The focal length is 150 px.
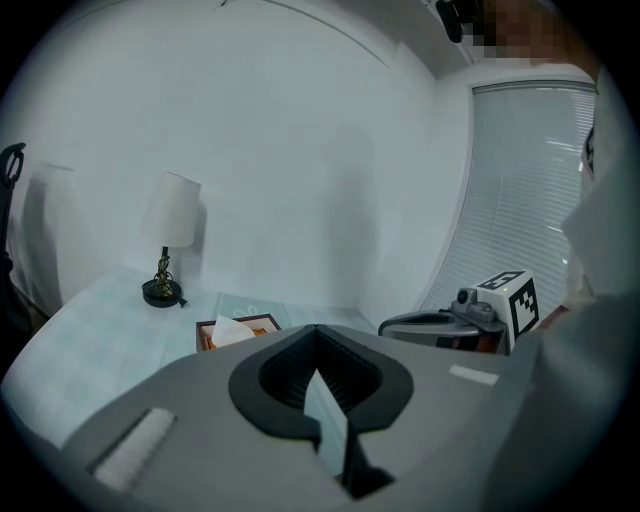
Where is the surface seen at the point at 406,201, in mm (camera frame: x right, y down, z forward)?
(509, -314, 781)

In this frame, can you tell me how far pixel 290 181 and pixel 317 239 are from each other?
257mm

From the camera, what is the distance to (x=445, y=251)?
563mm

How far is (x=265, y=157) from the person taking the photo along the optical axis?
1.490 ft

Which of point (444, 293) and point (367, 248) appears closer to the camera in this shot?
point (444, 293)

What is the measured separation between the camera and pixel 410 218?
740 millimetres

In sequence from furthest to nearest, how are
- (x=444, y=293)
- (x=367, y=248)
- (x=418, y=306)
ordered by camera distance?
(x=367, y=248), (x=418, y=306), (x=444, y=293)

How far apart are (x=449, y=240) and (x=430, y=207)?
7.98 inches

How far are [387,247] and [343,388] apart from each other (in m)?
0.86

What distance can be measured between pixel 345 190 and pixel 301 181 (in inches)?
7.82

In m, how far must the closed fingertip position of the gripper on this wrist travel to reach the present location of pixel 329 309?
0.70

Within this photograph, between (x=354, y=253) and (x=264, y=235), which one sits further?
(x=354, y=253)

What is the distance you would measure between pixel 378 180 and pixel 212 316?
2.907 ft

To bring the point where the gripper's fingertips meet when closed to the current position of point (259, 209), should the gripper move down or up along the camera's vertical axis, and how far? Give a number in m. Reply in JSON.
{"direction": "up", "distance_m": 0.217}

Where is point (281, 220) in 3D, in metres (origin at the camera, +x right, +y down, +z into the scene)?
(-0.142, -0.131, 0.552)

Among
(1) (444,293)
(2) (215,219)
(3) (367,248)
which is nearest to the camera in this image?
(2) (215,219)

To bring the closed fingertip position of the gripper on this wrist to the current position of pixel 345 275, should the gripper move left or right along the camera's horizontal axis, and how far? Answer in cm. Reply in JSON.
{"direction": "right", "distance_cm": 12.9}

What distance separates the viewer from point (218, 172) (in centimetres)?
40.9

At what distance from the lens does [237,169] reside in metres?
0.43

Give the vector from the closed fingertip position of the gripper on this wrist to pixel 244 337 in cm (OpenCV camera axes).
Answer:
(-16.2, 11.7, 16.2)

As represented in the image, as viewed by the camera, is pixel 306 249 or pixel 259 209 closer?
pixel 259 209

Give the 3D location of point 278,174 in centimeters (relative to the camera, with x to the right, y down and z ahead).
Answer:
(-14.5, -28.9, 49.2)

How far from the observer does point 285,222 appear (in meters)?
0.56

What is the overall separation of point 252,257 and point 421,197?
34.99 inches

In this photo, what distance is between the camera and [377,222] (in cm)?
74.4

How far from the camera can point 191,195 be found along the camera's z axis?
30.4 cm

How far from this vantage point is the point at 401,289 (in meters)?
0.70
